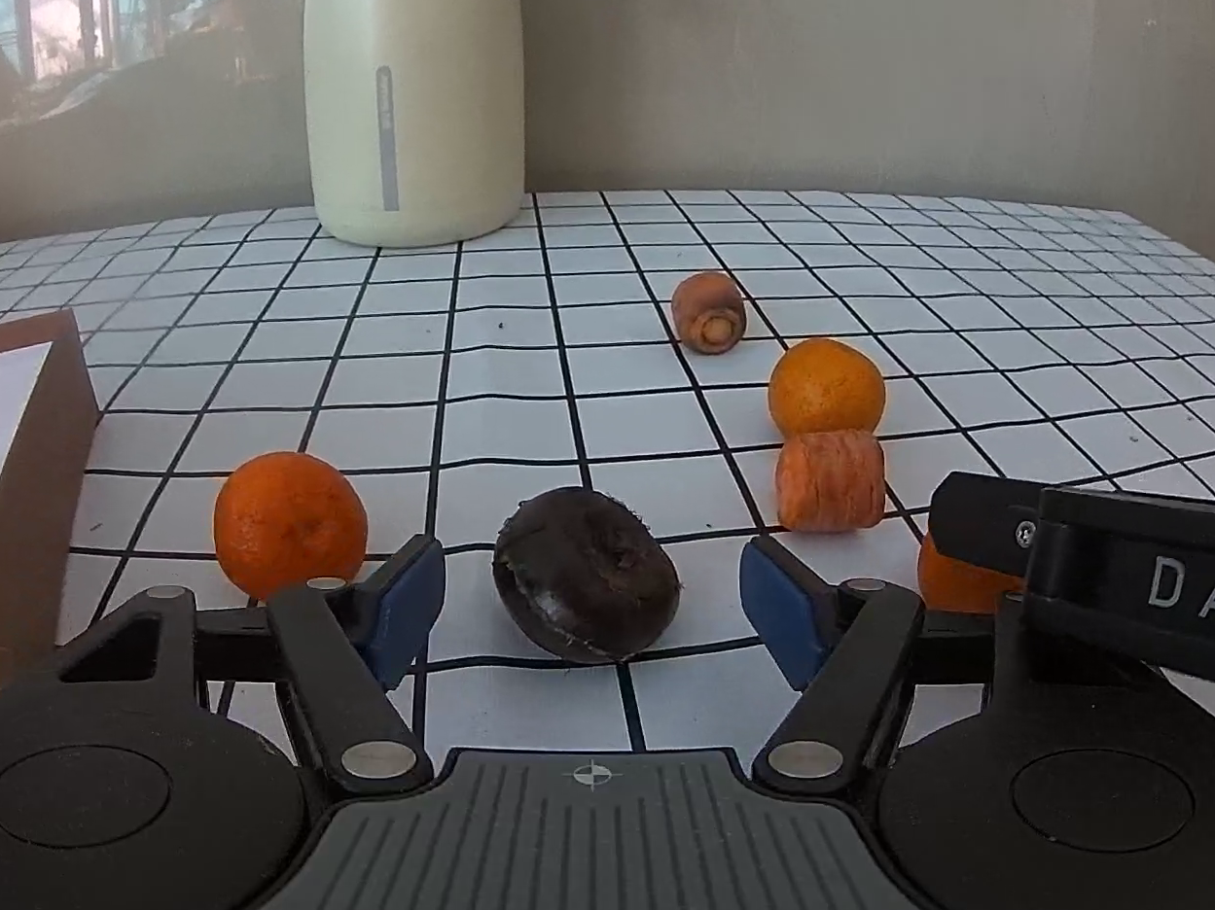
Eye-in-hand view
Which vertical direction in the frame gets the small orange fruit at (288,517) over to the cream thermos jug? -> up
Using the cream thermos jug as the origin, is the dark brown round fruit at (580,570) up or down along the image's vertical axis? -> down
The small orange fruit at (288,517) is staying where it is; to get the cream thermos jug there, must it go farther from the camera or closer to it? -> closer
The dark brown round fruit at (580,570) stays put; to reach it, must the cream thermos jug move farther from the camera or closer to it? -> closer
